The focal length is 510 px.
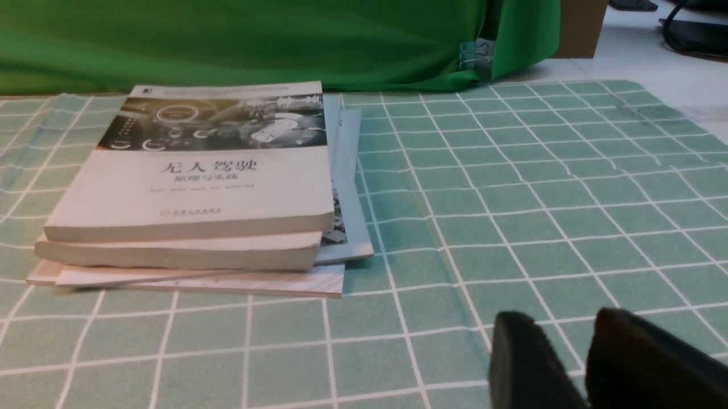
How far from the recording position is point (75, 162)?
1.418ft

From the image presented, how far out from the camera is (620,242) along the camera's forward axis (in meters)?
0.342

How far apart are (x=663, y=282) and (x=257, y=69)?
0.410 meters

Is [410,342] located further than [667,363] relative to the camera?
Yes

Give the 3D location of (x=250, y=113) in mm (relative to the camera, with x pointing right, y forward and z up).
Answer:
(-96, 401, 78)

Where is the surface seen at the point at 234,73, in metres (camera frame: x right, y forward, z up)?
(-0.143, 0.527, 0.143)

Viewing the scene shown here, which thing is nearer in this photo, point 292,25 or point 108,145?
point 108,145

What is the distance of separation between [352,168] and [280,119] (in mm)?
67

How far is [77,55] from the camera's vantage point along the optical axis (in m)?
0.515

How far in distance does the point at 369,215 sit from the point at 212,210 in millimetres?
112

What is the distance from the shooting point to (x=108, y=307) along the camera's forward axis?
290 millimetres

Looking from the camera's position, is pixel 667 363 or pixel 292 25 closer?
pixel 667 363

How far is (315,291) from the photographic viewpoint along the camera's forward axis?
29.6 cm

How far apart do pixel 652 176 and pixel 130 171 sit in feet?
1.263

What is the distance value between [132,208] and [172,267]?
0.135ft

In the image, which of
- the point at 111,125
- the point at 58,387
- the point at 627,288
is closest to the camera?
the point at 58,387

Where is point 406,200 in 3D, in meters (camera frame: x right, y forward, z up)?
(0.023, 0.381, 0.010)

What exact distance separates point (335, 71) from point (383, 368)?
0.352 meters

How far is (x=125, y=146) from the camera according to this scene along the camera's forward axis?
36.1 centimetres

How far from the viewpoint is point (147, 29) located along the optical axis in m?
0.506

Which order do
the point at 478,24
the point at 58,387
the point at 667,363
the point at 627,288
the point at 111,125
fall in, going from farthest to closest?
the point at 478,24, the point at 111,125, the point at 627,288, the point at 58,387, the point at 667,363

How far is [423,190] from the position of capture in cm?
39.1

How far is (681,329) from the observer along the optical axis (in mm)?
281
